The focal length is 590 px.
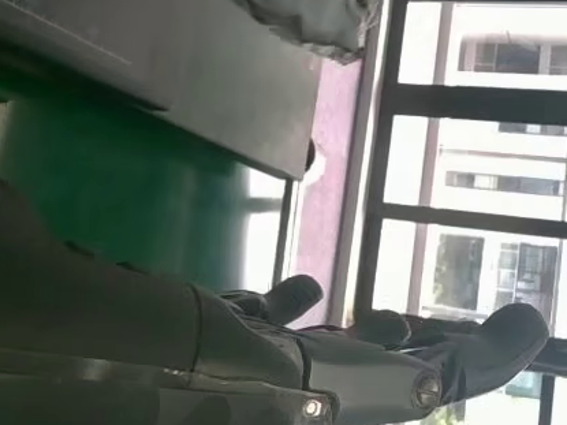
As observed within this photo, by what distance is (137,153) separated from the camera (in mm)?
546

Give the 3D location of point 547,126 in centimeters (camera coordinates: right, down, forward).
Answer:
(120.8, -39.3, 252.8)

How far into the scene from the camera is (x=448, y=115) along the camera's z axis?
2.763m

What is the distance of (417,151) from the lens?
9.259 ft

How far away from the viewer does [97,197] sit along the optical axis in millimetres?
516

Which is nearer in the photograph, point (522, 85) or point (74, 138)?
point (74, 138)

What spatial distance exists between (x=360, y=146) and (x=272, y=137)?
2.116 m

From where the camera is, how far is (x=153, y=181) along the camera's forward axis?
1.881ft

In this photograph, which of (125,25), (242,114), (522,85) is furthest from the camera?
(522,85)

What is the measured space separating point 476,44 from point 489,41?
0.222 ft

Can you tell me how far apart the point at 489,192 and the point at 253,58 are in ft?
7.352

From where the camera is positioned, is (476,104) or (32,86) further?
(476,104)

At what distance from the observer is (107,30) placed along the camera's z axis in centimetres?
42.2

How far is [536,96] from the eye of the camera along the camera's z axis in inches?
100.88

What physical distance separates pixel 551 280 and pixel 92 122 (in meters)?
2.393

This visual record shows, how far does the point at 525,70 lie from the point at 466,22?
0.396m

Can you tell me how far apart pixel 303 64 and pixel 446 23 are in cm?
235.5

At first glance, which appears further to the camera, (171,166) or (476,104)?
(476,104)

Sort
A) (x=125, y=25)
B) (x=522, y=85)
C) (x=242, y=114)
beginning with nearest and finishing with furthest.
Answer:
(x=125, y=25) < (x=242, y=114) < (x=522, y=85)

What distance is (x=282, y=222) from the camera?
2.641 ft

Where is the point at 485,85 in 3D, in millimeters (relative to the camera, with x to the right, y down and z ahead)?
(972, -612, 2692)

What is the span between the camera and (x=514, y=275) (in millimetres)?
2537

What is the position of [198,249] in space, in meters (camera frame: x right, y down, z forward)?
(-0.086, 0.038, 0.651)
